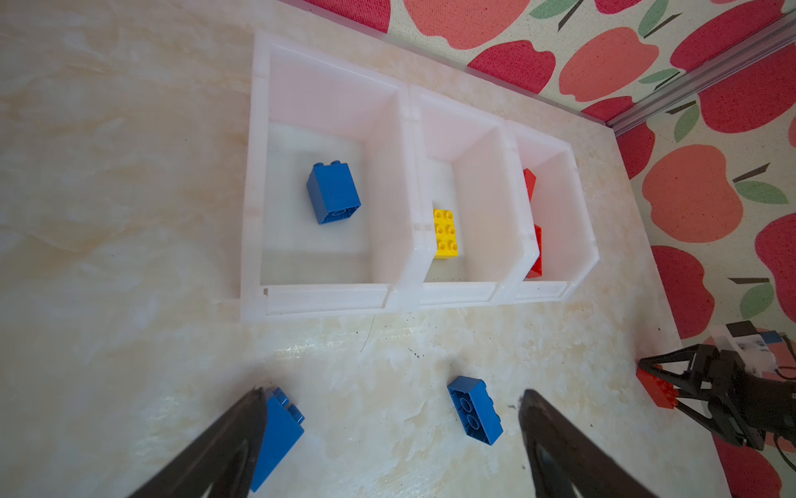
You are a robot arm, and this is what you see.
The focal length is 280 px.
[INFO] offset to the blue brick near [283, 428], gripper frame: Left: 6.9 cm / down: 9.2 cm / forward: 5.0 cm.
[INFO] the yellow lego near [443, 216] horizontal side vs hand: Right.
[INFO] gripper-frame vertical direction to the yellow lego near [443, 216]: Down.
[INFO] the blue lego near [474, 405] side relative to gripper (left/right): Right.
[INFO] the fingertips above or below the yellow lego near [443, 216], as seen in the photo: Below.
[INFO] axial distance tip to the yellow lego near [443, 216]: 21.8 cm.
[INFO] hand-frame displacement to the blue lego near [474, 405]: Right: 7.8 cm / down: 15.5 cm / forward: 10.6 cm.
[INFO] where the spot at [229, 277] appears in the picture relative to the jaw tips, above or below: Above.
